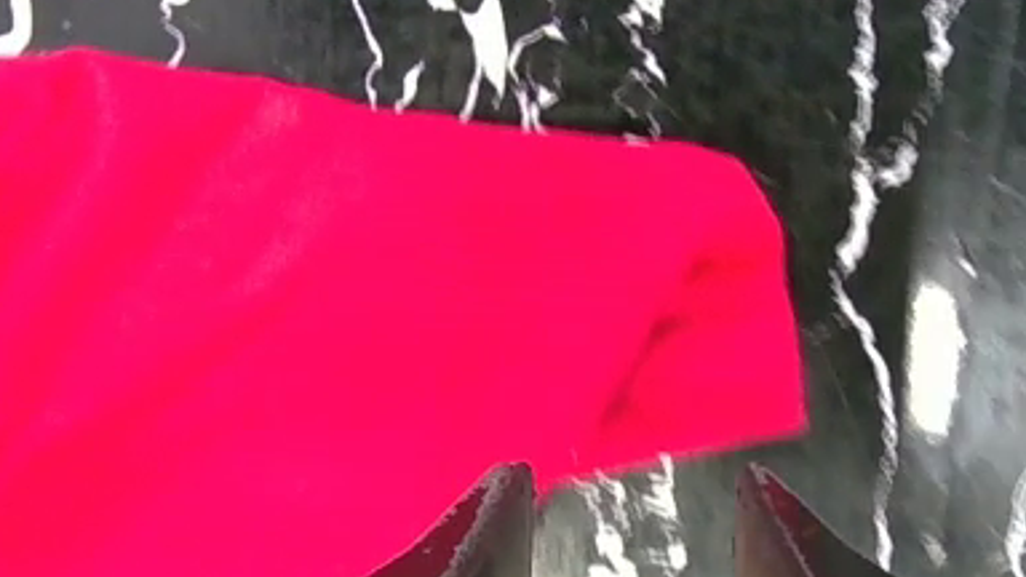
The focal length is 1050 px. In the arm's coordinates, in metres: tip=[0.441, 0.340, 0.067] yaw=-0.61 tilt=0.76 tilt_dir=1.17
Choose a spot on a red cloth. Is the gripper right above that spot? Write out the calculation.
Red cloth: at (150, 345)
Where the gripper would land: (672, 434)
Gap right in the picture ~ -0.096 m
Gap up in the picture ~ 0.016 m
Picture right, in the arm's axes = (cos(yaw), sin(yaw)) = (cos(-0.61), sin(-0.61)) = (0.820, -0.573)
Picture up, in the arm's axes = (-sin(yaw), cos(yaw)) = (0.573, 0.820)
Move = gap right * picture right + gap up * picture up = -0.096 * (0.820, -0.573) + 0.016 * (0.573, 0.820) = (-0.070, 0.068) m
Target = tip + move = (0.441, 0.340) + (-0.070, 0.068) = (0.371, 0.408) m
Distance to move = sqrt((-0.070)**2 + 0.068**2) = 0.098 m
Lined up (within 0.02 m)? 0.098 >= 0.02, so no
